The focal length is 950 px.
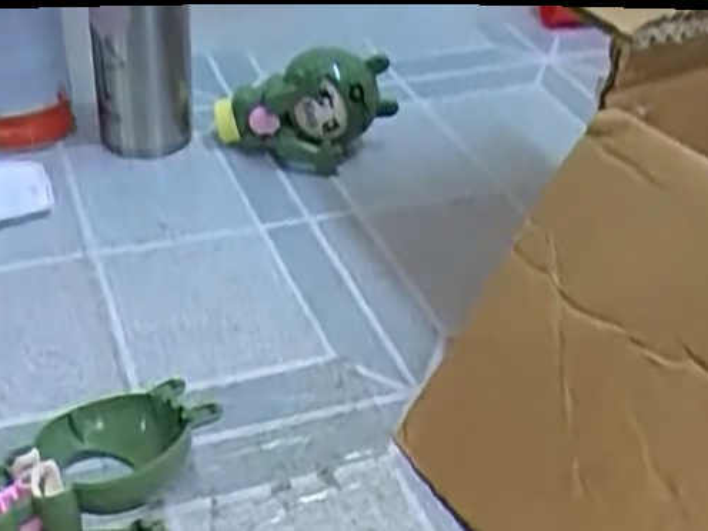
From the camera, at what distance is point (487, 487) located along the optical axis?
35.5 cm

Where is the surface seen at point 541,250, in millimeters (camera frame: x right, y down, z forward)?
(71, -6, 361)

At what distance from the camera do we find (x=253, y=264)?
48.3 cm

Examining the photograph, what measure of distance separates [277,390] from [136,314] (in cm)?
8.1

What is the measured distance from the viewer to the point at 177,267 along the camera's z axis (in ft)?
1.573

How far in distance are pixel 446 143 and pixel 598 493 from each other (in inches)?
12.28

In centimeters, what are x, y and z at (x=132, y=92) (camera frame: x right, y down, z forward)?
(-14.3, -11.1, 60.4)

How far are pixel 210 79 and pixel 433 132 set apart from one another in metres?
0.154

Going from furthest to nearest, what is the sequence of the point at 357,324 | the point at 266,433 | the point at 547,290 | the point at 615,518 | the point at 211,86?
the point at 211,86
the point at 357,324
the point at 266,433
the point at 547,290
the point at 615,518

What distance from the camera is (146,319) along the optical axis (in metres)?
0.440

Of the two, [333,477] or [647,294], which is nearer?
[647,294]

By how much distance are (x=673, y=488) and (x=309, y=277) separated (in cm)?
22.5

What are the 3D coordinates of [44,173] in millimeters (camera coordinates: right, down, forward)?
(-181, -54, 549)

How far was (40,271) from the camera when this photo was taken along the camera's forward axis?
1.586ft

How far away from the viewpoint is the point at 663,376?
31.6 cm

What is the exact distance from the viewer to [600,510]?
317 mm

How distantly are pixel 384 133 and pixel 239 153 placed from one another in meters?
0.093

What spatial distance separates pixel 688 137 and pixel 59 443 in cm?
28.3

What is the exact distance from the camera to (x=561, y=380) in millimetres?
340

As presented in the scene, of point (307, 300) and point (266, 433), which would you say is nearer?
point (266, 433)

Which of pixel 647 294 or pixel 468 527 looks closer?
pixel 647 294

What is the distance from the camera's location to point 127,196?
0.531m

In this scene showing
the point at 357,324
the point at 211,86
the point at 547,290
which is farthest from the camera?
the point at 211,86
